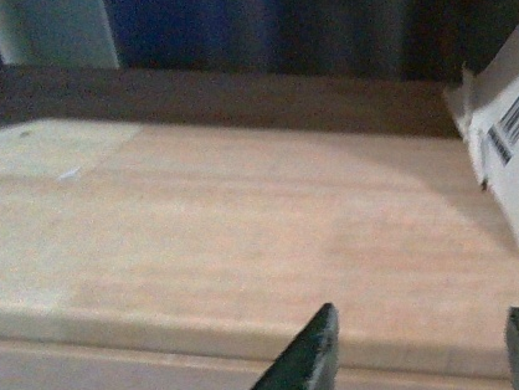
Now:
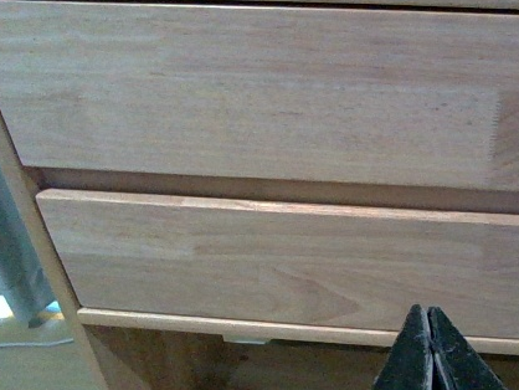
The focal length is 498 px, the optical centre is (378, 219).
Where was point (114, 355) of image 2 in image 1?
out of view
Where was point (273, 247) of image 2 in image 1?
out of view
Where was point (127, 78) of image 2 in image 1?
out of view
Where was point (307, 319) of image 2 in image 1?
out of view
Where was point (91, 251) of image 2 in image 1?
out of view
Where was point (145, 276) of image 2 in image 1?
out of view
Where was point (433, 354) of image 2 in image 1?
on the gripper
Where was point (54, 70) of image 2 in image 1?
out of view
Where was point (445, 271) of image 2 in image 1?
out of view
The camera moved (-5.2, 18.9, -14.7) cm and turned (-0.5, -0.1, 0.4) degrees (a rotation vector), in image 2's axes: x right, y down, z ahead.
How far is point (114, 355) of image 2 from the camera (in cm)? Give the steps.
Same point in image 1: out of view, so can't triangulate
Depth by eye ≈ 56.4 cm
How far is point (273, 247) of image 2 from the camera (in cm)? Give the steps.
Same point in image 1: out of view, so can't triangulate
Depth by eye ≈ 43.3 cm
